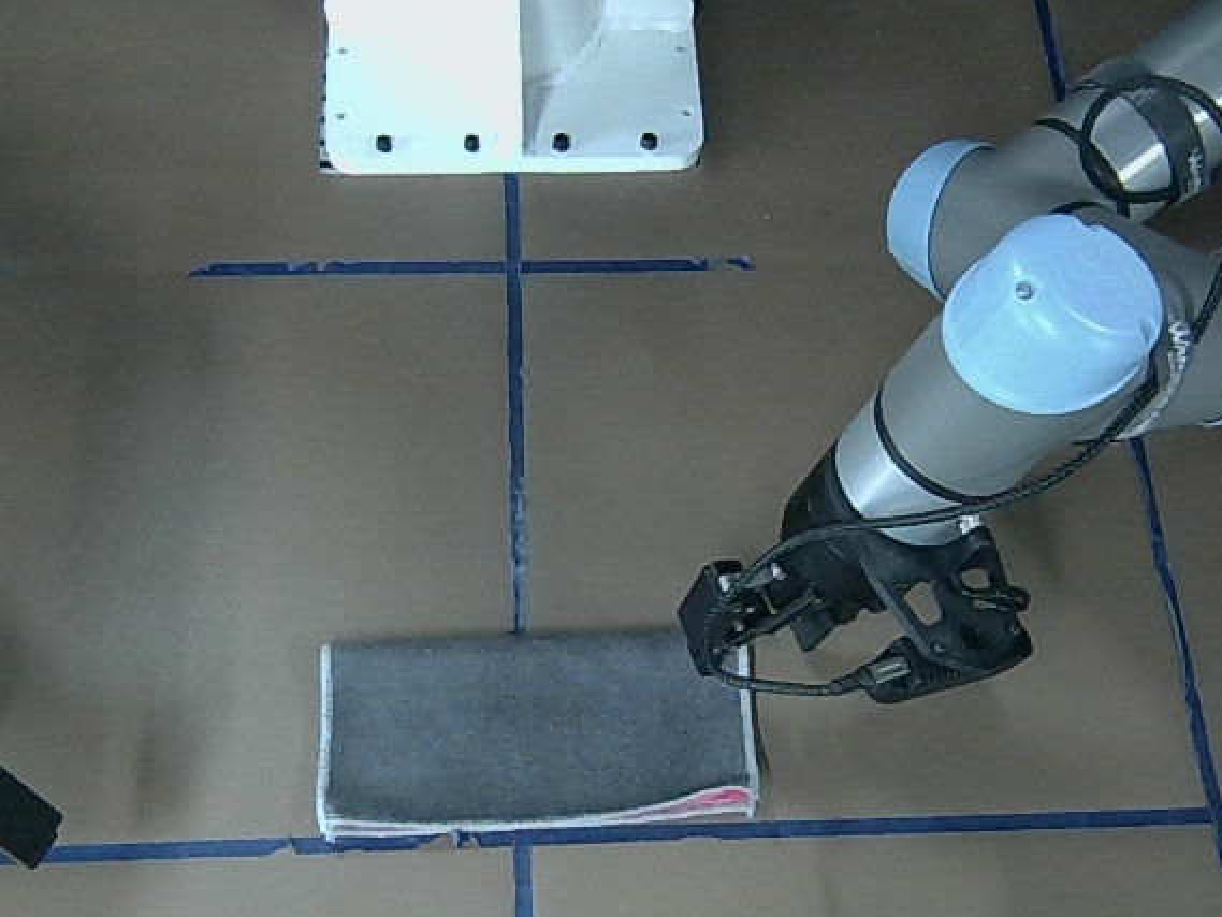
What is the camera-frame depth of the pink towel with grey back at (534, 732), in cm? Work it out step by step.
Edge pixels: (316, 741), (752, 723)
True size ≈ 25.0 cm
Size in the image = √((752 − 316)² + (741 − 723)²) = 436 px
Focal length ≈ 1480 px
Depth = focal length × true size / size in the image = 1480 × 25.0 / 436 = 84.9 cm
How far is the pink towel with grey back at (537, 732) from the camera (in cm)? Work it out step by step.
Edge pixels: (533, 636), (541, 829)
True size ≈ 11.4 cm
Size in the image = √((541 − 533)² + (829 − 636)²) = 193 px
Depth = focal length × true size / size in the image = 1480 × 11.4 / 193 = 87.4 cm
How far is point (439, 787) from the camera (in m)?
0.837
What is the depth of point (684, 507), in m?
0.927
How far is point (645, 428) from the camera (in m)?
0.954
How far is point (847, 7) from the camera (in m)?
1.115
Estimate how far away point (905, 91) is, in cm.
107.2
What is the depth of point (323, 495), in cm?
91.7
